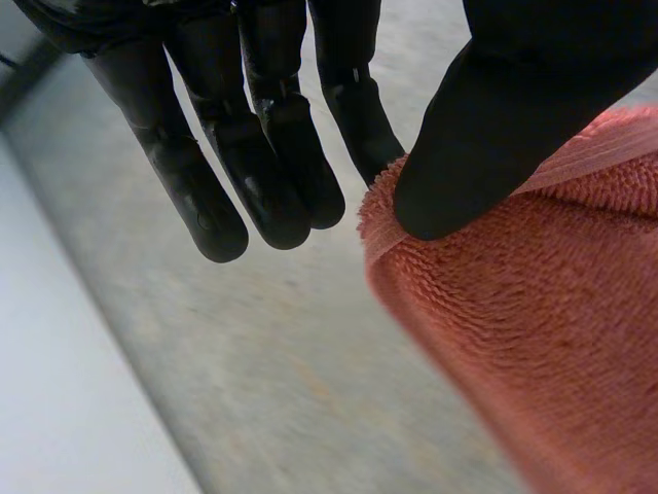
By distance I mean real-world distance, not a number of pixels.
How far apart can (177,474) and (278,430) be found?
184 mm

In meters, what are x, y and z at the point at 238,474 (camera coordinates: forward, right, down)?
(0.560, -0.129, 0.313)

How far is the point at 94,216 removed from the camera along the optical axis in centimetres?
86.7

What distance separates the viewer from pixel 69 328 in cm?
73.2

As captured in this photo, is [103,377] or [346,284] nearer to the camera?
[346,284]

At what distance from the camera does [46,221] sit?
929 millimetres

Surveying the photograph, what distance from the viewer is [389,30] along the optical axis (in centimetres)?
72.3

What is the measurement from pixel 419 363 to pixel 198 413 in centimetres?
34.6

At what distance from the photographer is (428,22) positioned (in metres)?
0.696

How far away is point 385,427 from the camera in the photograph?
1.674ft

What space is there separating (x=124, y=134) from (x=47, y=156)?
0.850 ft

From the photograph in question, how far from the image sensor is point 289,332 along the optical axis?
602mm

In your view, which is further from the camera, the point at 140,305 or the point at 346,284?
the point at 140,305

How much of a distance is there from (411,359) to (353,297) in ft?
0.391

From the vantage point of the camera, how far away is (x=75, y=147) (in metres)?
0.987

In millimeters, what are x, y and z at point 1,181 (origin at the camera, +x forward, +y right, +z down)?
(974, -800, -168)

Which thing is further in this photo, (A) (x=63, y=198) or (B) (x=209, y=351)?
(A) (x=63, y=198)
